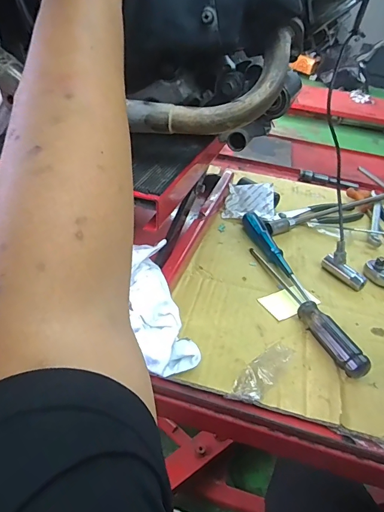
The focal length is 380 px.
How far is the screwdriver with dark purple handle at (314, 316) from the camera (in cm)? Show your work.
Opposite edges: (249, 250), (365, 375)
True size parallel to the image plane ≈ 21.3 cm
Apparent size = √((365 − 249)² + (375 − 250)²) = 171 px
Distance = focal length × true size / apparent size = 380 × 21.3 / 171 = 47.3 cm
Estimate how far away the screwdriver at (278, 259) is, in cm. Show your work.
Opposite edges: (247, 212), (307, 301)
True size parallel to the image plane ≈ 15.6 cm
Apparent size = √((307 − 247)² + (301 − 212)²) = 107 px
Distance = focal length × true size / apparent size = 380 × 15.6 / 107 = 55.4 cm
